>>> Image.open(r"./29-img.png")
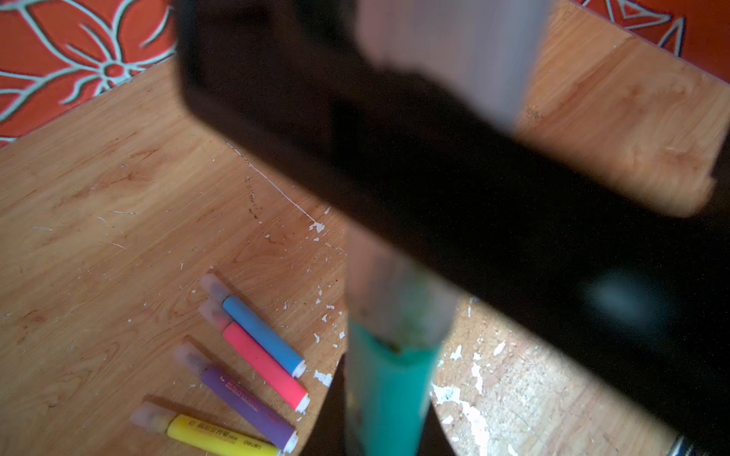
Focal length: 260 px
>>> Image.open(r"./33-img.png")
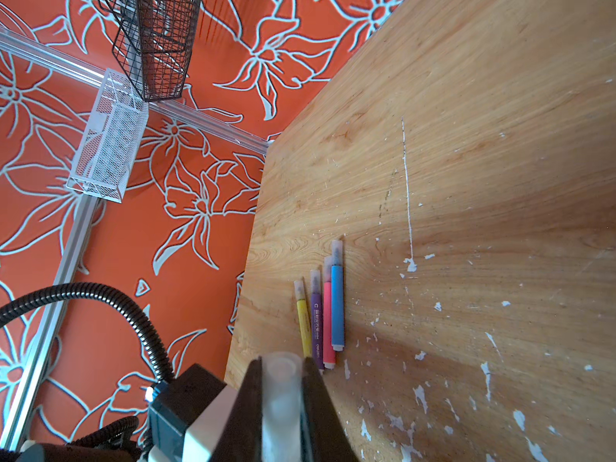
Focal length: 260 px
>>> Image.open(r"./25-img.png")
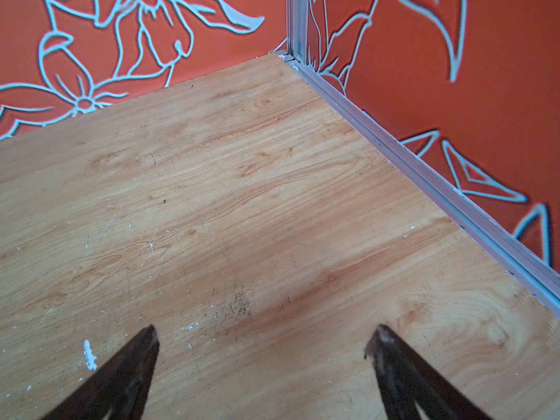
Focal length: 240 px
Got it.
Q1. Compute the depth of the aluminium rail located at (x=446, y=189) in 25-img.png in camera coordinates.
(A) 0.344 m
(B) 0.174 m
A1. (A)

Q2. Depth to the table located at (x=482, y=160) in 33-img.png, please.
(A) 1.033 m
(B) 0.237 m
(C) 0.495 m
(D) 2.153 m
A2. (B)

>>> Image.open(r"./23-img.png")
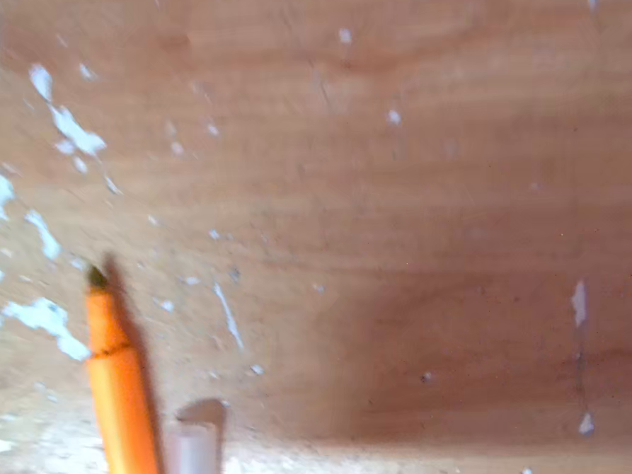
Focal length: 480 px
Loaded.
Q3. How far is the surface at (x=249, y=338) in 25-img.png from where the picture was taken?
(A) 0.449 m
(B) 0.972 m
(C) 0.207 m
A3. (C)

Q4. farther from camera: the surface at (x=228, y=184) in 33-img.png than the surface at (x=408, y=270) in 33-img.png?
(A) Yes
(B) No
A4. (A)

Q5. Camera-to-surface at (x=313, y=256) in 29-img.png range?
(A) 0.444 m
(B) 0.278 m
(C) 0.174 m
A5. (B)

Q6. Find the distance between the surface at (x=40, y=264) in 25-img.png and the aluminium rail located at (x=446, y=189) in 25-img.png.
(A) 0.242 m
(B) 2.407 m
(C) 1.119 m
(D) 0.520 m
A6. (D)

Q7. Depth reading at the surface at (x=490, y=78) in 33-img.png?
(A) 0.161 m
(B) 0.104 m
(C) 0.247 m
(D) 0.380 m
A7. (C)

